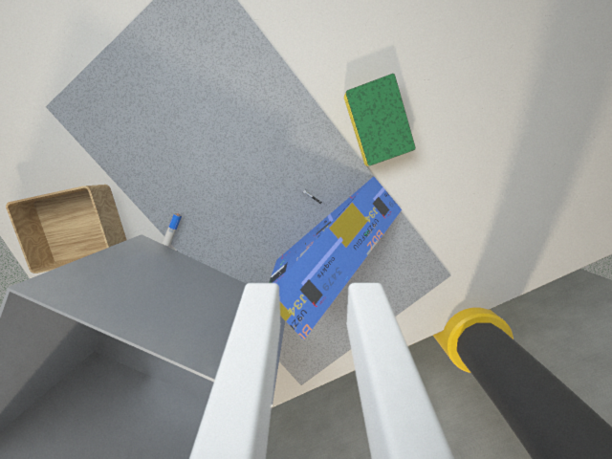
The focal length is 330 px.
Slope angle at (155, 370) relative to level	0 deg
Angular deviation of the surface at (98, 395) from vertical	0 deg
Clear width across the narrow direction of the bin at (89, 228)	8.8 cm
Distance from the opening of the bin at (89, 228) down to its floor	3.9 cm
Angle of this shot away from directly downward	11 deg
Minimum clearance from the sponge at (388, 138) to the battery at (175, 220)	24.8 cm
